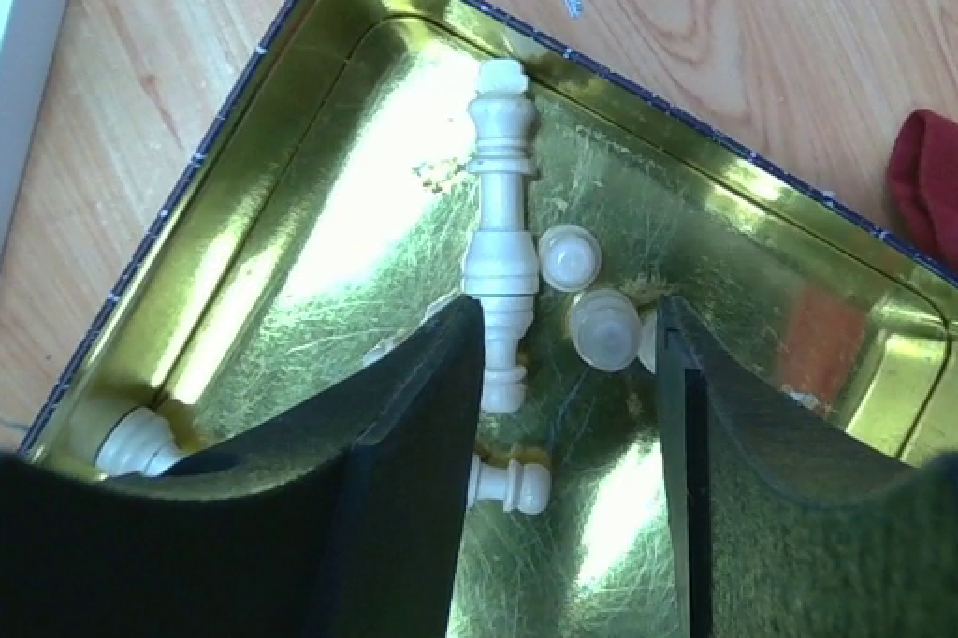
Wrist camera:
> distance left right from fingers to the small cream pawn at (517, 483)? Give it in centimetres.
Maybe 1.3 cm to the left.
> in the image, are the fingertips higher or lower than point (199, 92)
In the image, the fingertips appear lower than point (199, 92).
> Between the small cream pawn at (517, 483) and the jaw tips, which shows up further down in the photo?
In the photo, the small cream pawn at (517, 483) appears further down.
